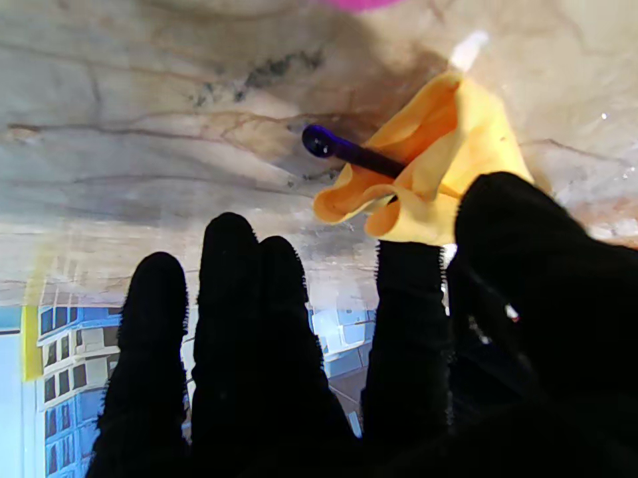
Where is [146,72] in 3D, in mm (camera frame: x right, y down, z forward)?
(-39, -37, 79)

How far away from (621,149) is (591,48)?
77 mm

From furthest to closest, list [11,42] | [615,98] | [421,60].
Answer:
[615,98]
[421,60]
[11,42]

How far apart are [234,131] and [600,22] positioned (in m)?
0.091

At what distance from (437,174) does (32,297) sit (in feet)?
1.061

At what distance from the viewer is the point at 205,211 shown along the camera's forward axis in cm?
15.7

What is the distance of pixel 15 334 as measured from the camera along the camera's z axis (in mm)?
300

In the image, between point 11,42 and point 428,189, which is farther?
point 428,189

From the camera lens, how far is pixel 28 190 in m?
0.119

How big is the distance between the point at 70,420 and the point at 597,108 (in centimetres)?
41.1

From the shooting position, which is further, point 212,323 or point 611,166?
point 611,166

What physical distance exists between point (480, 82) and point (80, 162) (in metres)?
0.118

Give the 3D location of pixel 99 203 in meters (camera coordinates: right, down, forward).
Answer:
(-0.086, -0.014, 0.136)

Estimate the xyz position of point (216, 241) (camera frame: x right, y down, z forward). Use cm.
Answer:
(-3.1, 0.1, 10.8)

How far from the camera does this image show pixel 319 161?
0.126 meters

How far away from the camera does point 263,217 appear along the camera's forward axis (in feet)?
0.566

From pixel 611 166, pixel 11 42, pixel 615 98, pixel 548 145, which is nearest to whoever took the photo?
pixel 11 42

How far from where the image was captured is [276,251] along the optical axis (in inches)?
4.76

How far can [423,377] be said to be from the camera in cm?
11.0

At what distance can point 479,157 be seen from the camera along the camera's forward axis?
97mm

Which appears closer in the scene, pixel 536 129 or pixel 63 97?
pixel 63 97

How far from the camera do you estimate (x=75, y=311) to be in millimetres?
340

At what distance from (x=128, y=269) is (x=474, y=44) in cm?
22.4
